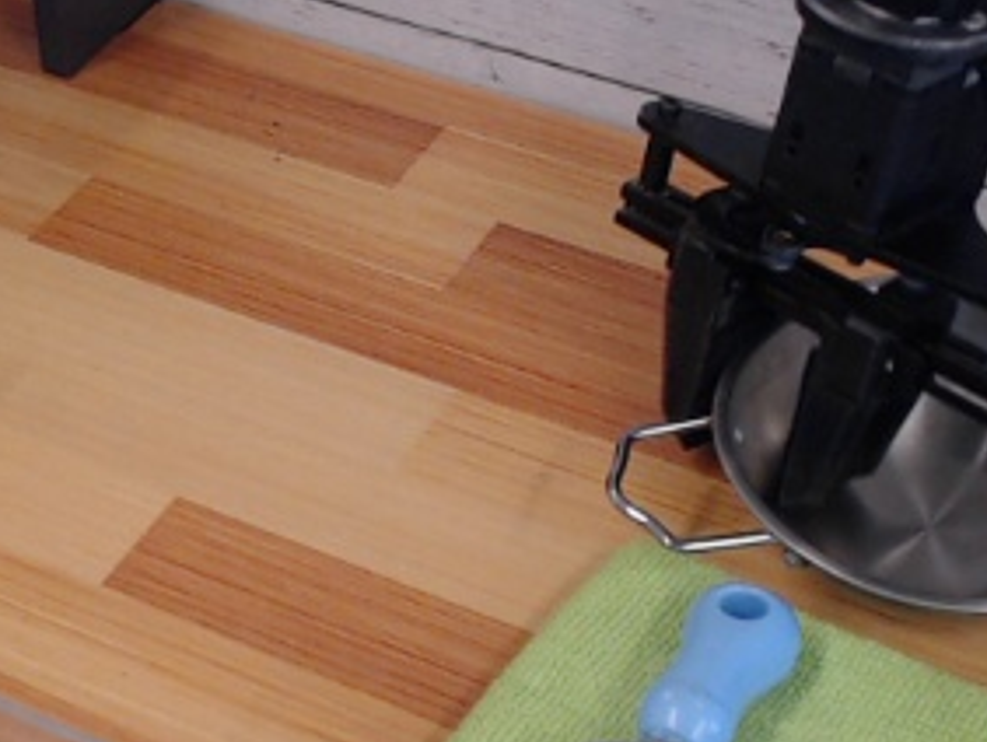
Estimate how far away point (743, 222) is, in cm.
45.5
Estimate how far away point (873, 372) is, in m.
0.432
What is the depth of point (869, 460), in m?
0.469
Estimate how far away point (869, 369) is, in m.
0.432
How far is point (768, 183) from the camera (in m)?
0.437
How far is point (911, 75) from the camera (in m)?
0.406
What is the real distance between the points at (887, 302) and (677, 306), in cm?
4.8
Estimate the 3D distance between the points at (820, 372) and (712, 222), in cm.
4.1
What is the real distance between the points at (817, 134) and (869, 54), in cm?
2.1
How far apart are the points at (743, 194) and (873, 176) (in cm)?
4.4
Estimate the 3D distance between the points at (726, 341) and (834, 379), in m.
0.037
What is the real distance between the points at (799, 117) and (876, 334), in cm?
4.6
